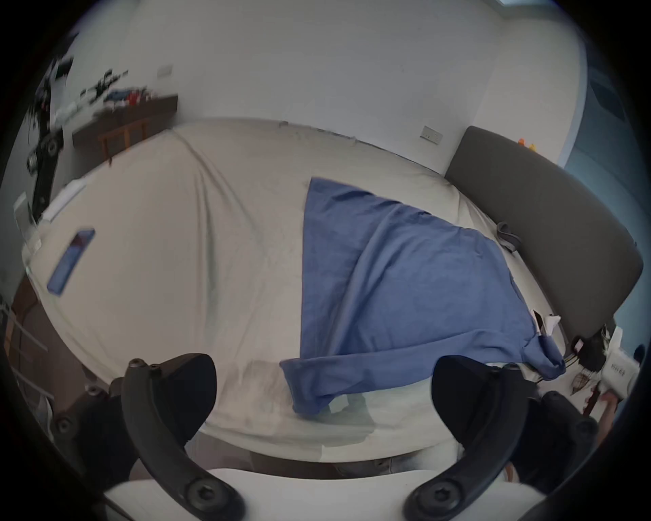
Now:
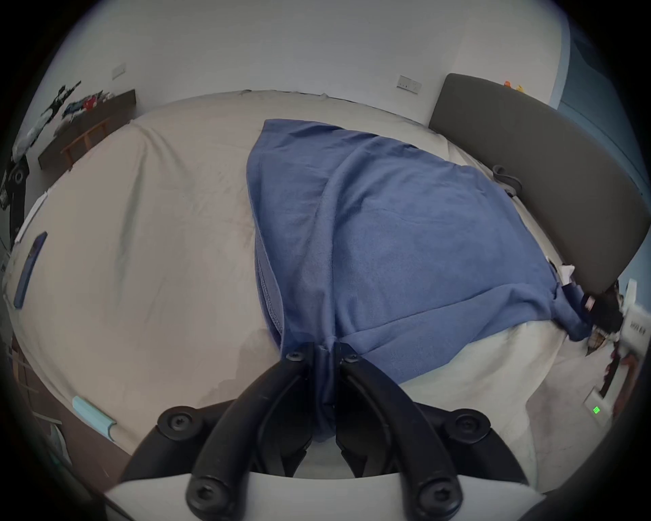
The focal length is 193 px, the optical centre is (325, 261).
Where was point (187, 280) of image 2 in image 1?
[273, 315]
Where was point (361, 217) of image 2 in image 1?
[381, 285]
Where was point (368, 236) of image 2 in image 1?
[384, 299]
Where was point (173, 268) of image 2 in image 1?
[260, 306]
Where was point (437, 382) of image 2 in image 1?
[416, 393]
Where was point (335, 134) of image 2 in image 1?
[366, 199]
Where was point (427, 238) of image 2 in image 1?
[423, 301]
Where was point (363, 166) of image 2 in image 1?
[386, 239]
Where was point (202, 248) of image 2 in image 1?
[280, 295]
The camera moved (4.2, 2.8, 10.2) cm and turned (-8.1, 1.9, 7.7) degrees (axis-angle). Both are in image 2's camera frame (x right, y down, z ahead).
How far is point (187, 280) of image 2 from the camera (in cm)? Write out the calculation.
Match in image 1: (273, 315)
Lens distortion: too large to triangulate
Depth ≈ 12.2 cm
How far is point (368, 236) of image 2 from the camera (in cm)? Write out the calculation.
Match in image 1: (384, 299)
Lens distortion: small
Corrected for the turn = (384, 299) rotated by (8.1, -1.9, -7.7) degrees = (379, 264)
Parallax in y = 264 - 236 = 28 px
Pixels from centre = 264 - 261 = 3 px
Depth = (focal length × move down - pixels from centre × move ahead) / parallax = (193 × 2.8 - 3 × 10.2) / 28 = (540.4 - 30.6) / 28 = 509.8 / 28 = 18.2 cm
